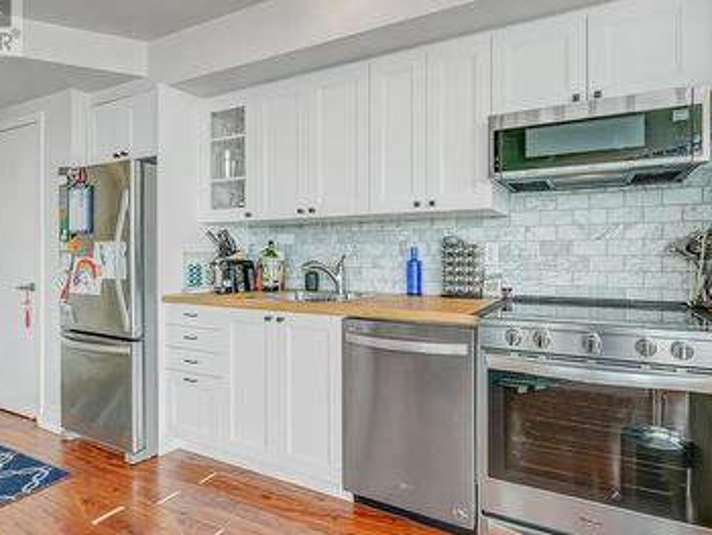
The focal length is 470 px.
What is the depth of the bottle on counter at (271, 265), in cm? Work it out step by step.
Edge pixels: (270, 240), (274, 291)
Real size ≈ 35.0 cm
Size in the image = √((274 - 270)² + (291 - 240)²) = 51 px
Distance = focal length · real size / size in the image = 470 · 35.0 / 51 = 322.5 cm
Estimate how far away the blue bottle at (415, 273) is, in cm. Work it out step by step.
Edge pixels: (415, 244), (414, 296)
Real size ≈ 30.6 cm
Size in the image = √((415 - 414)² + (296 - 244)²) = 52 px
Distance = focal length · real size / size in the image = 470 · 30.6 / 52 = 276.6 cm
